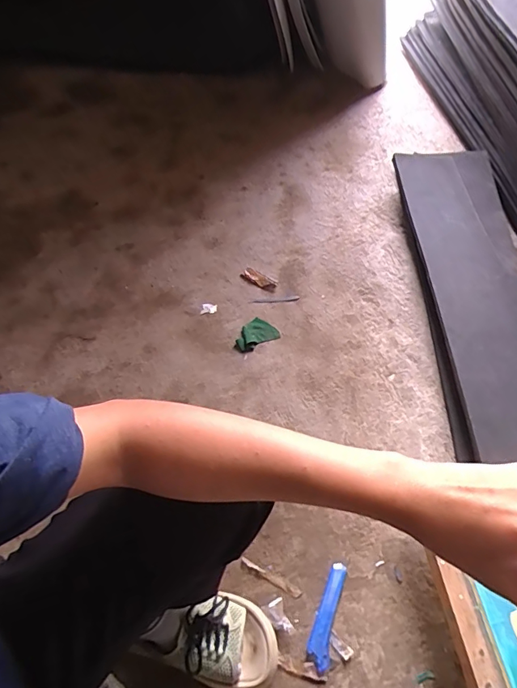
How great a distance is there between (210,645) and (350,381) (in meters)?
0.487

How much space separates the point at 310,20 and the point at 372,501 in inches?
67.18

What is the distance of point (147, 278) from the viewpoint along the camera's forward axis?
0.983 meters

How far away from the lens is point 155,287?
0.972 metres

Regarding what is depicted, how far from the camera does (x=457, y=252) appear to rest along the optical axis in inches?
37.47

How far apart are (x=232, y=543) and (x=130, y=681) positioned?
1.244 feet

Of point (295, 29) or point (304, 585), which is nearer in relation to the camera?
point (304, 585)

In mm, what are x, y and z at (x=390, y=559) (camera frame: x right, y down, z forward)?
(203, 331, 684)

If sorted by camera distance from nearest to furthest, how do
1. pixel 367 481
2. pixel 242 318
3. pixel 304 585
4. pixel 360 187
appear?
1. pixel 367 481
2. pixel 304 585
3. pixel 242 318
4. pixel 360 187

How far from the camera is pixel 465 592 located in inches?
22.74

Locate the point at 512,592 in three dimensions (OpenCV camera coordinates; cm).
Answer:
(13.8, 13.5, 24.2)

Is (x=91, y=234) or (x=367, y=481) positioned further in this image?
(x=91, y=234)

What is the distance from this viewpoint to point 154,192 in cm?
113.7

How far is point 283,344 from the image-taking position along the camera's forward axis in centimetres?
89.6

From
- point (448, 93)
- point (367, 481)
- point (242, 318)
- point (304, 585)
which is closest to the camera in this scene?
point (367, 481)

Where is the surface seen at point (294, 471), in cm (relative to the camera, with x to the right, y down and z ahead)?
(2.3, 8.4, 28.9)

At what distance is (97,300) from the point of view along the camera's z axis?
96.5cm

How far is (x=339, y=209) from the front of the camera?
3.673 feet

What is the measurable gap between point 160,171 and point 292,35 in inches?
28.35

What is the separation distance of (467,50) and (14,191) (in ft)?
4.586

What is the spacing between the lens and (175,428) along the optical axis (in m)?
0.301

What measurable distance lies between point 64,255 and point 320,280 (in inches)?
23.31

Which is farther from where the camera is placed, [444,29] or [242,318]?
[444,29]
